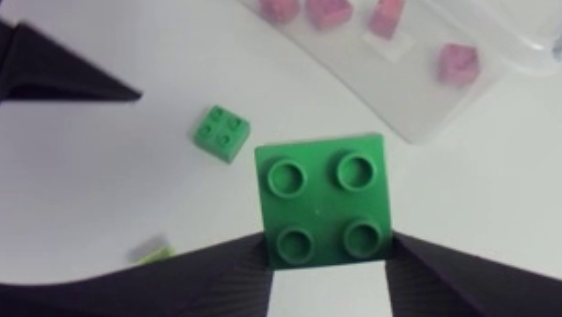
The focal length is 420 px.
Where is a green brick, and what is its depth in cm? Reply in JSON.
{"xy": [321, 177], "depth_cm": 10.1}
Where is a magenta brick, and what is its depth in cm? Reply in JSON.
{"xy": [328, 8], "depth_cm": 28.5}
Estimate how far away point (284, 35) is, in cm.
37.2
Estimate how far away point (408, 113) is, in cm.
31.0
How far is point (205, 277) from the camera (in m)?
0.062
